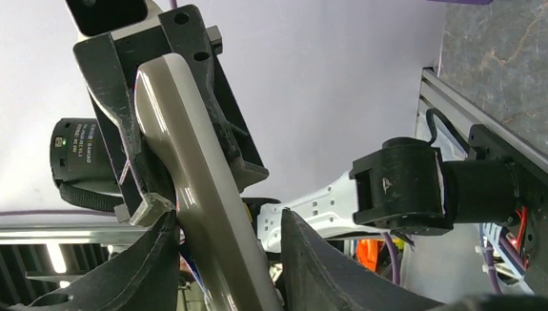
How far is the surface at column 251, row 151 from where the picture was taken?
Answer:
20.8 centimeters or so.
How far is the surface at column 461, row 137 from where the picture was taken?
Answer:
50.6 centimeters or so.
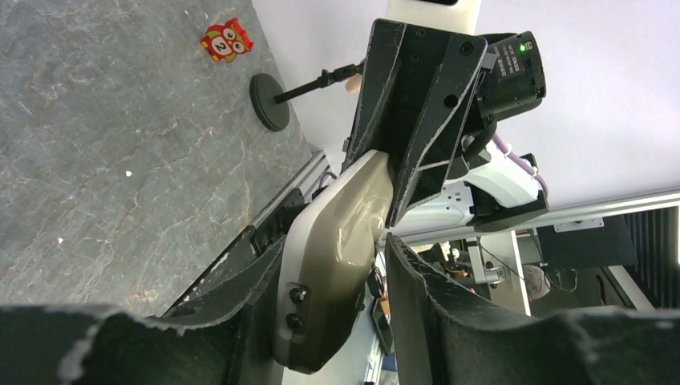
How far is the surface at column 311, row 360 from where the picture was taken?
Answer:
10.0 centimeters or so.
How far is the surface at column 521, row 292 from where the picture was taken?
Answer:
98.2 centimeters or so.
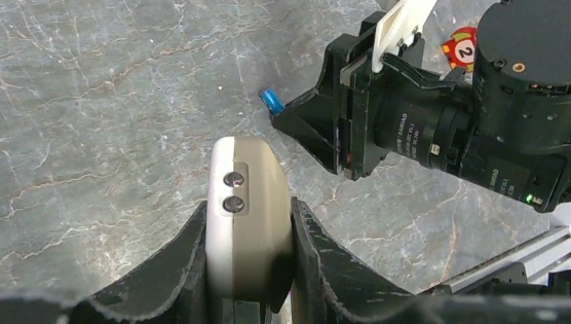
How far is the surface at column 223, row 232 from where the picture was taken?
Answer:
10.5 centimeters or so.
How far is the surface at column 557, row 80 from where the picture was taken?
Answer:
17.4 centimeters or so.
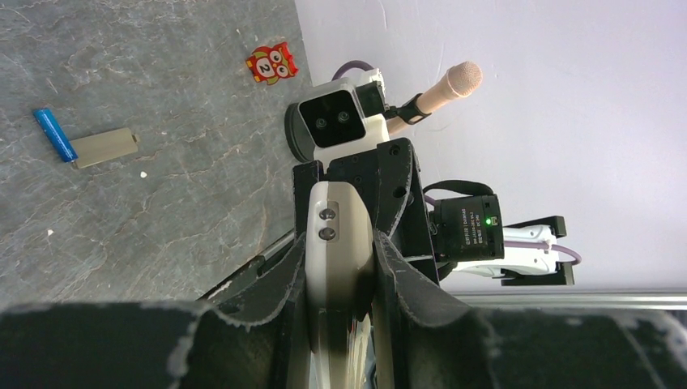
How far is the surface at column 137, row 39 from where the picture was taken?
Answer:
35.9 centimeters or so.
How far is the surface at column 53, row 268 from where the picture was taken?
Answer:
26.9 centimeters or so.
